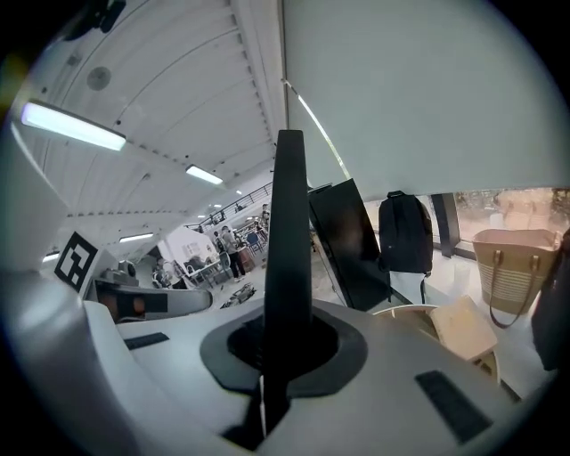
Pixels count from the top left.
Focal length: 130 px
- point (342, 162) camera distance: 128 cm
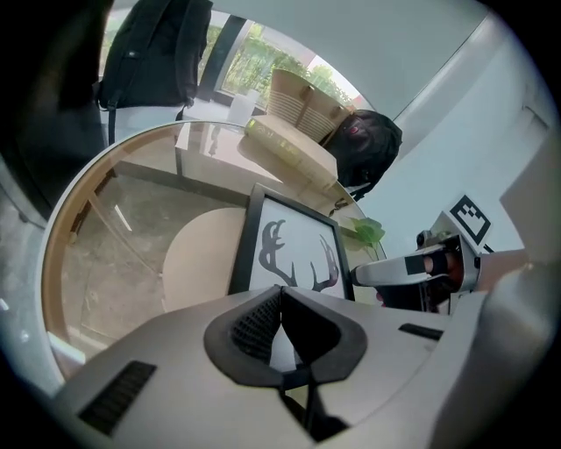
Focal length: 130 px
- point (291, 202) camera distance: 17 cm
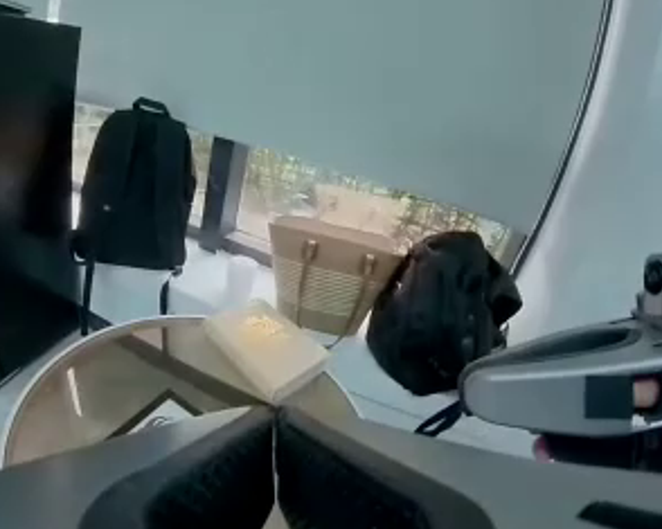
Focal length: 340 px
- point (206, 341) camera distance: 71 cm
